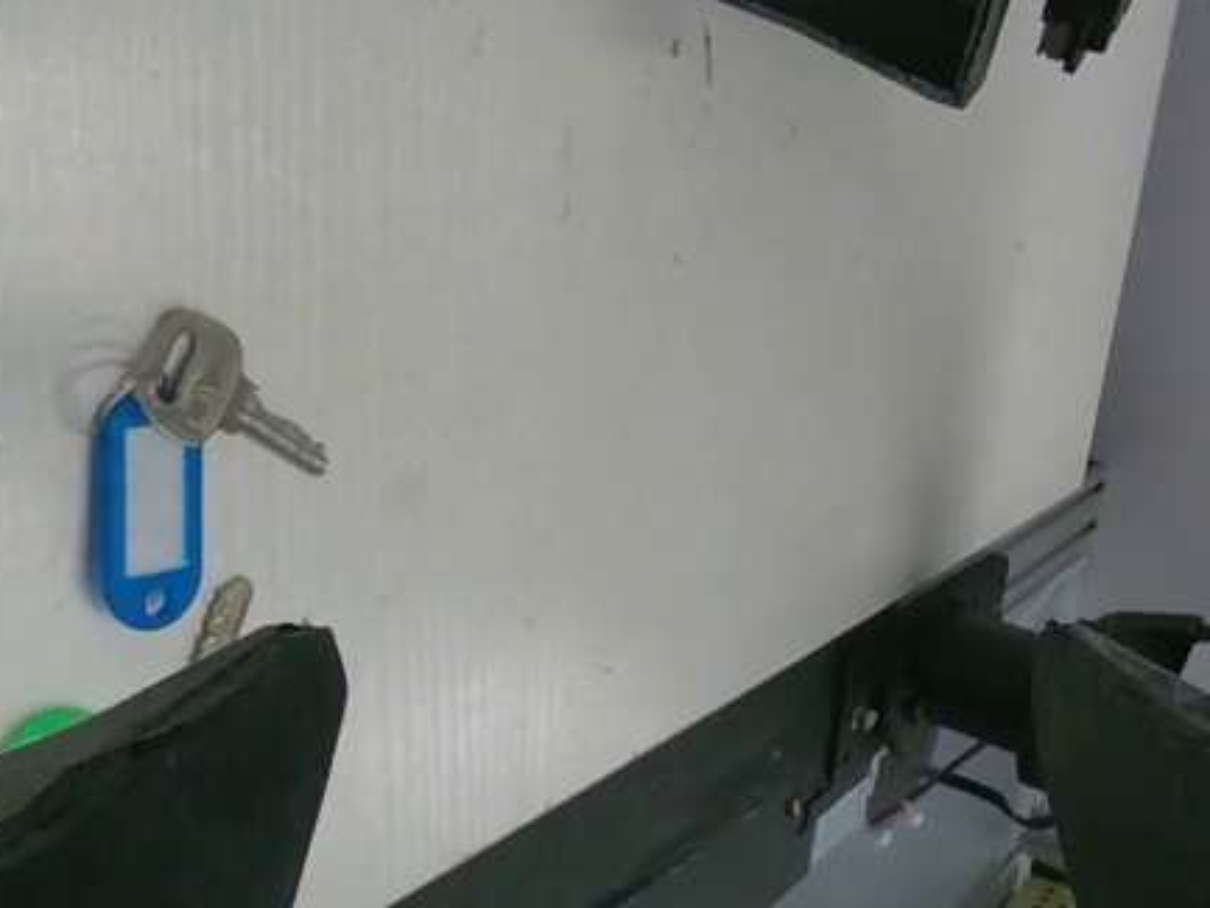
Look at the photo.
Fingers open to 5 centimetres. Is the blue-tagged key narrow enough for them? Write 1 for yes and 0 for no.
1
Picture the camera frozen in place: which way must the blue-tagged key move to reach the horizontal centre of the image?
right
